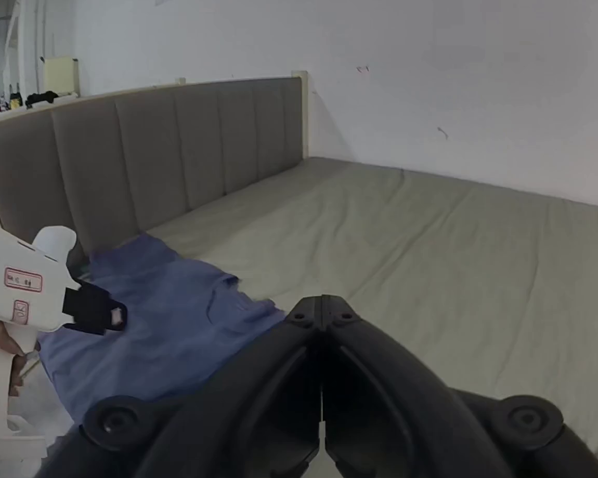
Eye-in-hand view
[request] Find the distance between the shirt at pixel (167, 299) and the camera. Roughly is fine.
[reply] 497mm
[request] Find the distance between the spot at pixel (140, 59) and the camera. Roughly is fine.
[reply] 1695mm
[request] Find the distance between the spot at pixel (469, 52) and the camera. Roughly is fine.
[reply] 735mm
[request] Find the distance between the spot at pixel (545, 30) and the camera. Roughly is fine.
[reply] 548mm
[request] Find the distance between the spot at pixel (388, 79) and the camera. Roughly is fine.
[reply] 945mm
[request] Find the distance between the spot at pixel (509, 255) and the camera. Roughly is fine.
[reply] 546mm
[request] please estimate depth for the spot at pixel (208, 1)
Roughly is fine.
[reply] 1176mm
